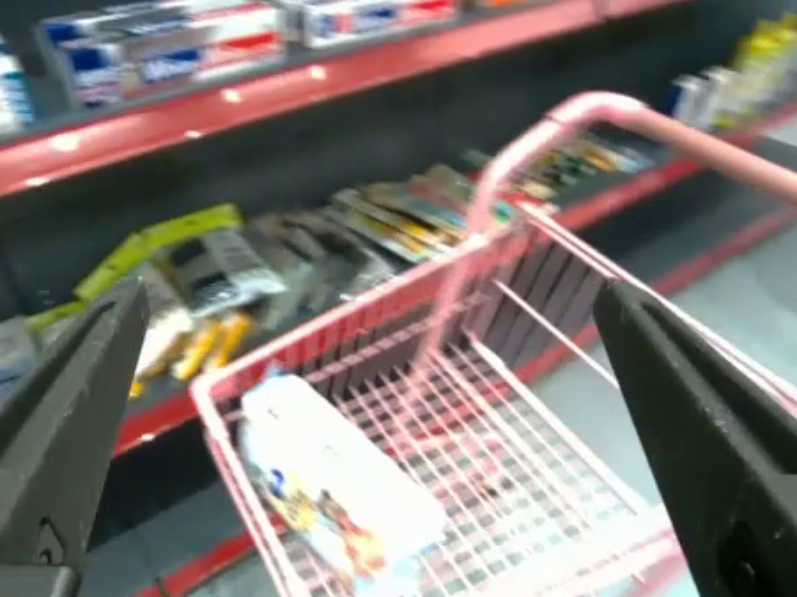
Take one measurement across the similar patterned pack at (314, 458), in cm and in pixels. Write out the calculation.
Real span ~ 21.7 cm
Opposite edges: (253, 390), (409, 564)
Apparent span = sqrt((409 - 253)**2 + (564 - 390)**2) = 234 px
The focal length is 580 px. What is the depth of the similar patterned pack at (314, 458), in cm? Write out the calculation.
Depth = focal length * real span / apparent span = 580 * 21.7 / 234 = 53.8 cm
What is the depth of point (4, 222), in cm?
84.5
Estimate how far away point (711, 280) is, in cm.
163.5
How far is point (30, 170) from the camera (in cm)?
54.3
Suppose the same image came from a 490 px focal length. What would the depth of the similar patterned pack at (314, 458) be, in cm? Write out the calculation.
Depth = focal length * real span / apparent span = 490 * 21.7 / 234 = 45.4 cm
